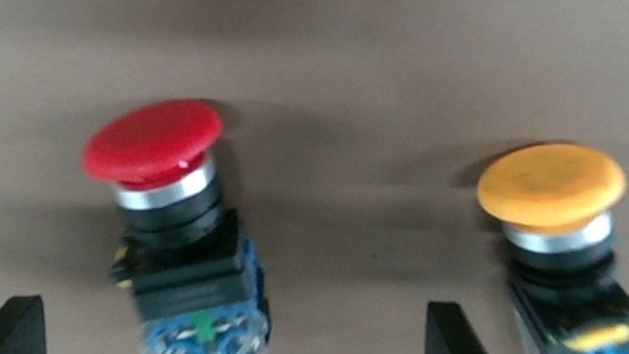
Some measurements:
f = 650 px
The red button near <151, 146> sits 5.1 centimeters from the gripper's fingertips.
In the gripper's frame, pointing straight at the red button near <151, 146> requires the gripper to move up.
